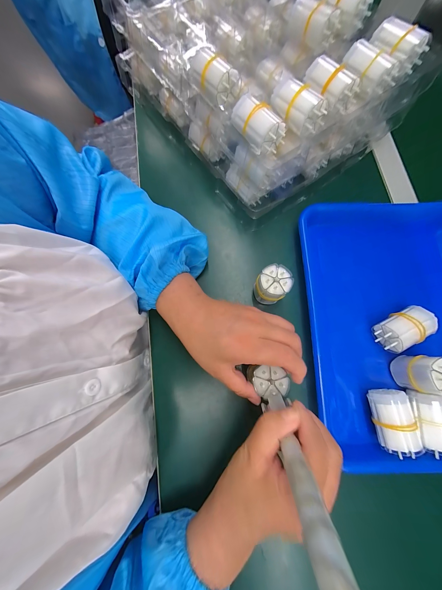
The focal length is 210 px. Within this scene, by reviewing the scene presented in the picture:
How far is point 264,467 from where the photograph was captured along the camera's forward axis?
0.165 metres

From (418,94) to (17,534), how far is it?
0.570 meters

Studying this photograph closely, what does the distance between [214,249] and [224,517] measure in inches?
11.80

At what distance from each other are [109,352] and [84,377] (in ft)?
0.092

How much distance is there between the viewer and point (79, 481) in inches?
5.58

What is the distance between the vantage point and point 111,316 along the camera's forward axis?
192 millimetres

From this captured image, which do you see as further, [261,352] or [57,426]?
[261,352]

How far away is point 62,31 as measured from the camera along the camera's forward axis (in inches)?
31.58

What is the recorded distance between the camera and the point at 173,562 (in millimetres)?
182

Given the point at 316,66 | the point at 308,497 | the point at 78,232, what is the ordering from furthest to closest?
1. the point at 316,66
2. the point at 78,232
3. the point at 308,497

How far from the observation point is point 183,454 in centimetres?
27.9

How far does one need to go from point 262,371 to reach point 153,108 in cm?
46.7

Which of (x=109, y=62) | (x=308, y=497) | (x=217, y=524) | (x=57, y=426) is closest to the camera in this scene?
(x=308, y=497)

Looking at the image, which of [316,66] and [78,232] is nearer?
[78,232]

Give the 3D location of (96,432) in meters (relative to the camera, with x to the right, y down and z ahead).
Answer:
(-0.098, 0.107, 0.164)

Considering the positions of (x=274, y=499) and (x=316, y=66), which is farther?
(x=316, y=66)

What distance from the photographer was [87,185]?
22.8cm

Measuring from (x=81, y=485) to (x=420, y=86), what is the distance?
1.812 feet

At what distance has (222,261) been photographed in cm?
32.3

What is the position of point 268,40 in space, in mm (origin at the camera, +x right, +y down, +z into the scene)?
(74, -395, 327)

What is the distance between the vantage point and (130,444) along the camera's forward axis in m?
0.184

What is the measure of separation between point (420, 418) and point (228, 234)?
1.080 ft

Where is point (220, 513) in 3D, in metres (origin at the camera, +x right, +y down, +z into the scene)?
(-0.001, 0.184, 0.177)
